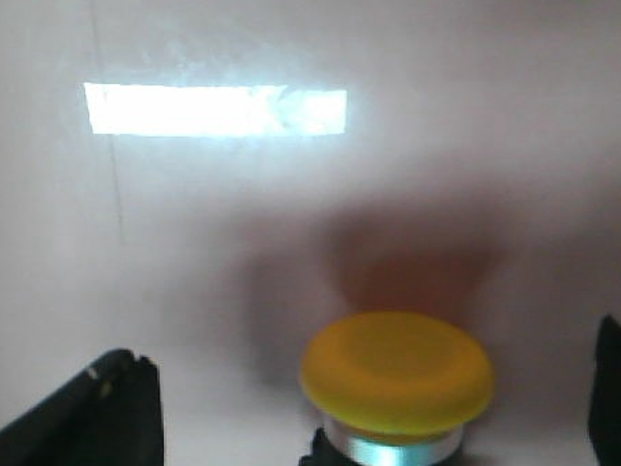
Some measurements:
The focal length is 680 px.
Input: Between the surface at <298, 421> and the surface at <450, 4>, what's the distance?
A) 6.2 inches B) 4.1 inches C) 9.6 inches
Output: B
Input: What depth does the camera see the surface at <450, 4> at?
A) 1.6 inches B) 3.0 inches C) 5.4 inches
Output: C
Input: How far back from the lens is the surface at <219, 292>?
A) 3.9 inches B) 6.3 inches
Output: B
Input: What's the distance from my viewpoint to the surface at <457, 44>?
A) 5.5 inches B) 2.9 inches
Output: A
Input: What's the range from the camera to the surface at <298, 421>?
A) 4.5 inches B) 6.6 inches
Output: B
